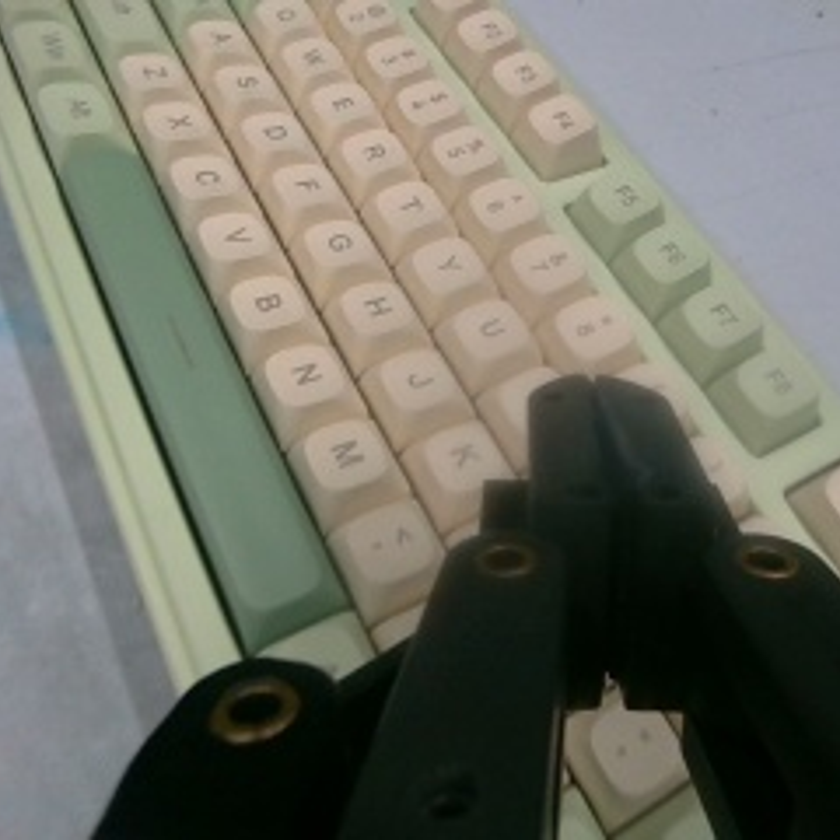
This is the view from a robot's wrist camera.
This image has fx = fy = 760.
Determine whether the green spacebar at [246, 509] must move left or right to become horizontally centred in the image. Right
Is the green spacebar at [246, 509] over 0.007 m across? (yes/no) Yes
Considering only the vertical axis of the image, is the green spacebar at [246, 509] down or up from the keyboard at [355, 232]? Down
